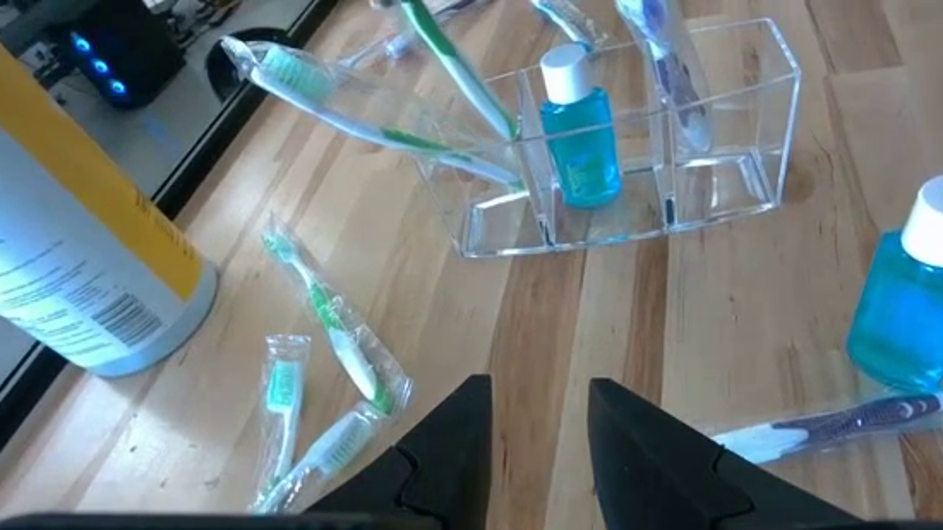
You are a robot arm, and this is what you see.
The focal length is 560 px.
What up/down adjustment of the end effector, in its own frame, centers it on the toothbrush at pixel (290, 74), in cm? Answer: up: 7.0 cm
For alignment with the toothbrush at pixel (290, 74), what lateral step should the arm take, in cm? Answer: left: 9.1 cm
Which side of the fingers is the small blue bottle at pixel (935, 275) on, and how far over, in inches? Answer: right: 5.4 in
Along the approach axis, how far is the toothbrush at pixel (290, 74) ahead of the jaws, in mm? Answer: 148 mm
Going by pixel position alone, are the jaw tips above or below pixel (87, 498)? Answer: above
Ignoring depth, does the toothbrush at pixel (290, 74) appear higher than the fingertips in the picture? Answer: yes
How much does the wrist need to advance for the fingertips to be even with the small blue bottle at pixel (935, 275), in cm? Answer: 8.0 cm
